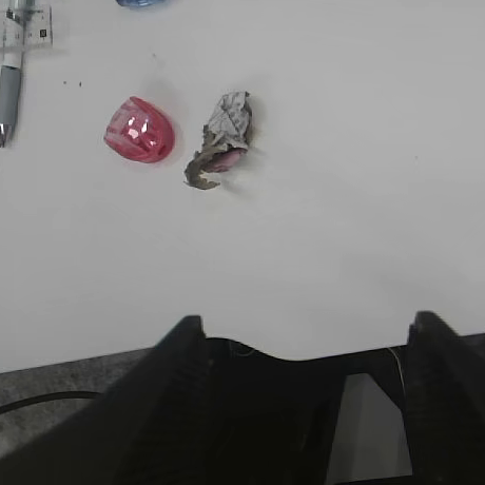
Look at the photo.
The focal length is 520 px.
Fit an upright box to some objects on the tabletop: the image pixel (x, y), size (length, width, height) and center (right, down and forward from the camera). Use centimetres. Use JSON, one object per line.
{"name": "crumpled foil wrapper", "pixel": [227, 132], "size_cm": [6.3, 3.3, 3.4], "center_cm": [-1.2, -6.4, 32.8]}

